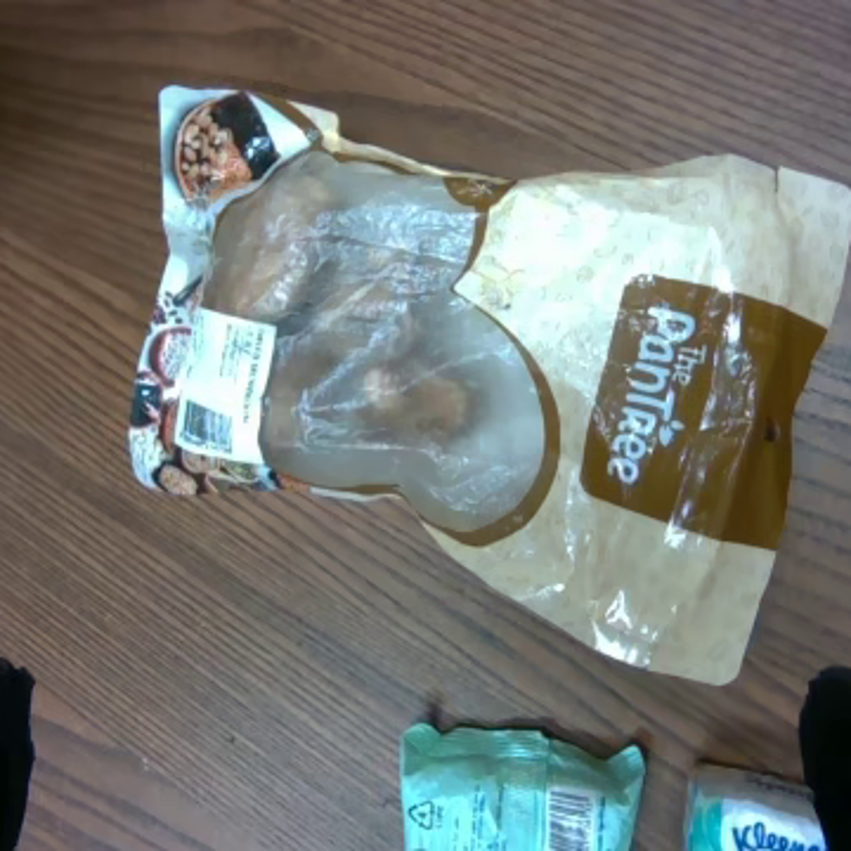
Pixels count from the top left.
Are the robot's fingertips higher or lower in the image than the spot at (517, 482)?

In the image, the robot's fingertips appear lower than the spot at (517, 482).

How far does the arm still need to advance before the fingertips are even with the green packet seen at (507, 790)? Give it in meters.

0.104m in the pointing direction.

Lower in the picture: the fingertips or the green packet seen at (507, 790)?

The green packet seen at (507, 790) is lower in the picture.

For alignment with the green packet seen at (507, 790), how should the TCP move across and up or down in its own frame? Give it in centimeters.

Move 2.3cm right and 14.0cm down.

